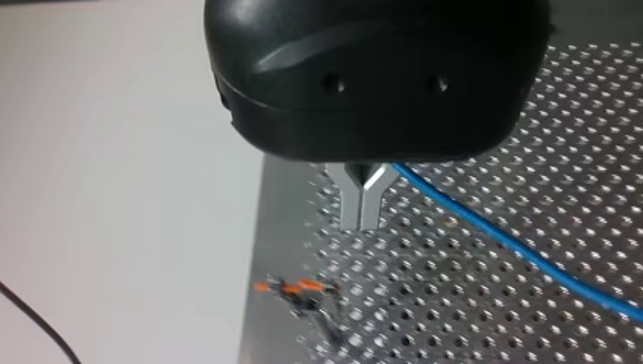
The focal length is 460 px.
Which of the spot at pixel (560, 337) and the spot at pixel (202, 75) is the camera farther from? Answer in a sentence.
=> Between the spot at pixel (560, 337) and the spot at pixel (202, 75), the object deeper in the scene is the spot at pixel (202, 75).
Along the camera's optical axis, how much farther is the spot at pixel (141, 40) than the spot at pixel (237, 200)? Answer in a sentence.
=> The front-to-back separation from the spot at pixel (237, 200) back to the spot at pixel (141, 40) is 10.6 cm.
If I'm looking through this camera, how far away is the spot at pixel (37, 129)? Answer in a sentence.
=> Measured from the camera, the spot at pixel (37, 129) is 49.1 cm away.
What's the camera depth reading for the spot at pixel (617, 31)? Answer in a sentence.
=> The camera's distance to the spot at pixel (617, 31) comes out to 46.8 cm.
At what distance from the camera does the spot at pixel (203, 138) appear? Answer in a sentence.
=> In camera coordinates, the spot at pixel (203, 138) has a depth of 46.8 cm.
